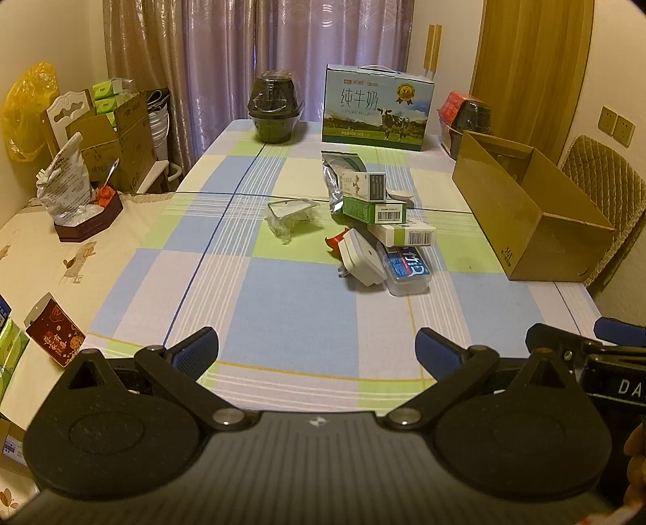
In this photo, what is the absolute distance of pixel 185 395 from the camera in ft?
0.215

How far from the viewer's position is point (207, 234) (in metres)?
0.460

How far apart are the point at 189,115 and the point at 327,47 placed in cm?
87.9

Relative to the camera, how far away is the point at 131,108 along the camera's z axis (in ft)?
3.293

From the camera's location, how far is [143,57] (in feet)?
4.224

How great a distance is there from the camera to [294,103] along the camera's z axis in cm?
67.0

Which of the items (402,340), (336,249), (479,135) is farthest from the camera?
(479,135)

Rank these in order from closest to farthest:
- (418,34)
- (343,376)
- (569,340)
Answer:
(569,340), (343,376), (418,34)

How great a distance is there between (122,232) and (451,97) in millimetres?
1109

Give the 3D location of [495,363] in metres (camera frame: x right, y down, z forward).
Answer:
(0.056, 0.033, 0.078)

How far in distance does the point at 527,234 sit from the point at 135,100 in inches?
58.01

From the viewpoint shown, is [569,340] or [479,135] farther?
[479,135]

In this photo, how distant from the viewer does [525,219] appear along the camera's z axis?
0.369m

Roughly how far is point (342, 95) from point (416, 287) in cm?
52.3

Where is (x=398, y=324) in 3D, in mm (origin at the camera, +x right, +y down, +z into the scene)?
(97, 81, 349)

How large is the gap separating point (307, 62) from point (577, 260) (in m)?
1.575

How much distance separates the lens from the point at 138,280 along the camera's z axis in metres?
0.372

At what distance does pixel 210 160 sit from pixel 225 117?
114.2 cm

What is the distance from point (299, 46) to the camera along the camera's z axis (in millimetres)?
1333

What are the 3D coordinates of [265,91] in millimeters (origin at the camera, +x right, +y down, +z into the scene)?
(-125, -386, 624)

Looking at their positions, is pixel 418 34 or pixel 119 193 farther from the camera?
pixel 418 34

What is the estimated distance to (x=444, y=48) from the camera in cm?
89.6

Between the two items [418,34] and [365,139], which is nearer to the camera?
[365,139]
